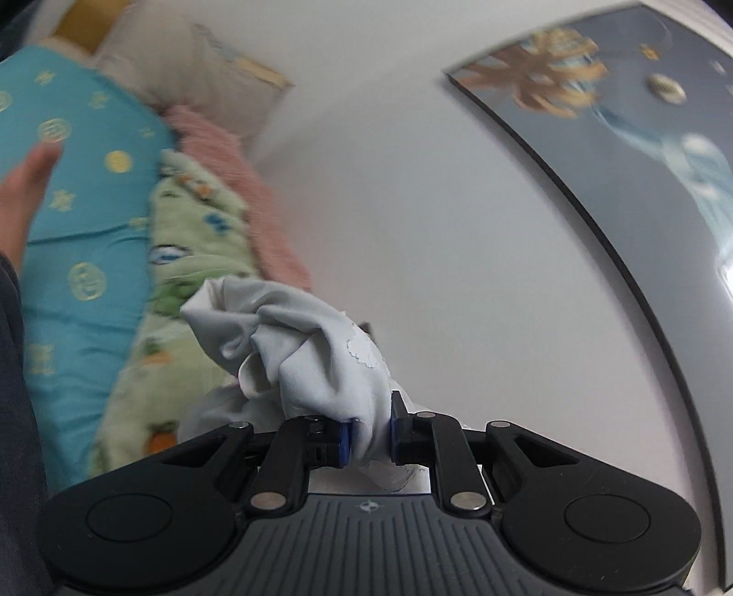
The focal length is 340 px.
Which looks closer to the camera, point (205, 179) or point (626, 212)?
point (626, 212)

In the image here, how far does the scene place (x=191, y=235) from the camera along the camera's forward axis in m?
0.641

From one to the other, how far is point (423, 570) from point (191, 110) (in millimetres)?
1187

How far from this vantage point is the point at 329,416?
0.353 feet

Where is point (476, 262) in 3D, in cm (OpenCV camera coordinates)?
(21.6, -11.2, 66.0)

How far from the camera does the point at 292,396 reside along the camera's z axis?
10.8cm

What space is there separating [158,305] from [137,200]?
30.4 cm

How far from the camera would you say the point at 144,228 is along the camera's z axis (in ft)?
1.980

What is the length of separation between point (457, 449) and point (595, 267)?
60.6 cm

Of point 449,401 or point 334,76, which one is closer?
point 449,401

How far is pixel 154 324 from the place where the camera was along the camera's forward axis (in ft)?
1.595

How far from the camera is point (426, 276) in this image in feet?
2.342

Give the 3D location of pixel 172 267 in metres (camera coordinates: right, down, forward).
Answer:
(-0.385, -0.098, 0.578)

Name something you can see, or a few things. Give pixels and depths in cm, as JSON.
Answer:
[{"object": "pale cloth", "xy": [312, 339], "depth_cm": 12.2}]

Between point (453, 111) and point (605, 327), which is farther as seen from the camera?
point (453, 111)

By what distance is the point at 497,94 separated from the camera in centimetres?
73.0

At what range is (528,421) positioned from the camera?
51.4 cm

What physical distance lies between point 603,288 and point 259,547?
2.112ft
